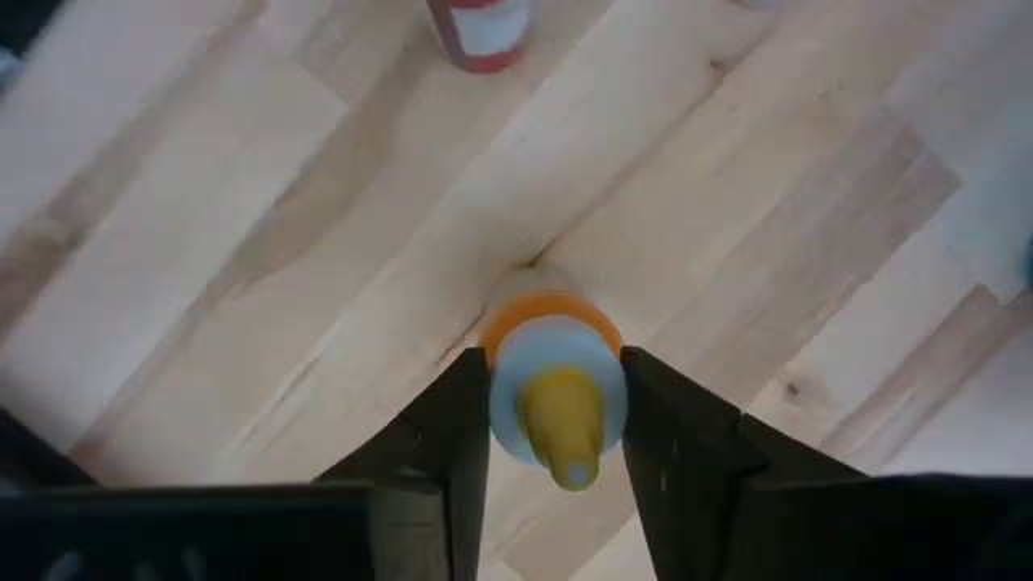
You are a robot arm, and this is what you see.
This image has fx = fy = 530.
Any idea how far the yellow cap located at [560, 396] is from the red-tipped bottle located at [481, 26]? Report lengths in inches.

3.9 inches.

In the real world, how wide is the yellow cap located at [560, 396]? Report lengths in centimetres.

1.4 centimetres.

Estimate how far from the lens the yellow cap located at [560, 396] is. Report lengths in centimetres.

9.0 centimetres.

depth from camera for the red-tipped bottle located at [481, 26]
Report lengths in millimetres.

137 millimetres.

